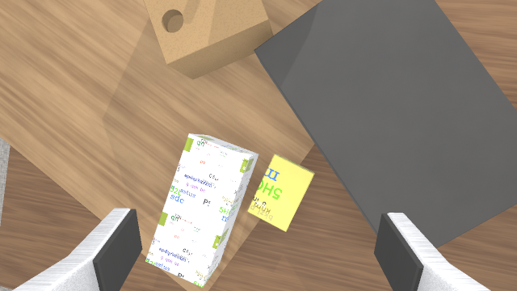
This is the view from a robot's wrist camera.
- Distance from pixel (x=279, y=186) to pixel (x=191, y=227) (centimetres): 8 cm
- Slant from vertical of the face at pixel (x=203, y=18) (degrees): 90°
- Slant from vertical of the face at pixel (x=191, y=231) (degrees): 90°
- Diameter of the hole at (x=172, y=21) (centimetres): 2 cm
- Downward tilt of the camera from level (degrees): 81°
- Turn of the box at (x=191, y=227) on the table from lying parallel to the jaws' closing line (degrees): 71°
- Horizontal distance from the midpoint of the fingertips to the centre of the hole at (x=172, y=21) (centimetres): 16 cm
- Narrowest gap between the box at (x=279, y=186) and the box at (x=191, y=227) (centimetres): 1 cm
